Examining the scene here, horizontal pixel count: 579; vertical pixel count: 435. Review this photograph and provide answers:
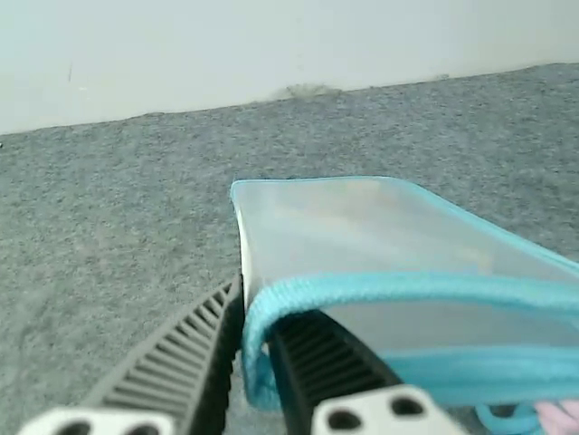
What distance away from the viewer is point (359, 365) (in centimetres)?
8.5

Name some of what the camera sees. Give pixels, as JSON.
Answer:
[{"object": "pouch", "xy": [363, 231]}]

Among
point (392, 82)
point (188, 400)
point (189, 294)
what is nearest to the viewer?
point (188, 400)

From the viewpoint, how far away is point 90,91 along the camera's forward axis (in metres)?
0.35

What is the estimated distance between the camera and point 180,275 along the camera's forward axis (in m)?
0.24

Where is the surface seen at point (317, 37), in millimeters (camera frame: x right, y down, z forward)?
(27, -154, 354)

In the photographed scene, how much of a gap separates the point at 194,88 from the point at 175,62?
0.03 m

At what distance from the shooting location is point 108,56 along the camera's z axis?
339 mm

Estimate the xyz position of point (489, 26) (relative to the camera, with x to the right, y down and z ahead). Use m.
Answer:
(0.183, -0.170, 0.370)

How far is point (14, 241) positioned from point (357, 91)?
0.29m

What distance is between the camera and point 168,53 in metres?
0.34

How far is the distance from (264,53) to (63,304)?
9.88 inches

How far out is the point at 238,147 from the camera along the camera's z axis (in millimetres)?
321

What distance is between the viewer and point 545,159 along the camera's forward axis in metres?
0.28

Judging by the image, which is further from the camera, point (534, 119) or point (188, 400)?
point (534, 119)

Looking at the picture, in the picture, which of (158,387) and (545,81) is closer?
(158,387)

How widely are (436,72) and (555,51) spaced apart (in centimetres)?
12.0

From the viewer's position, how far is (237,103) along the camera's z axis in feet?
1.22
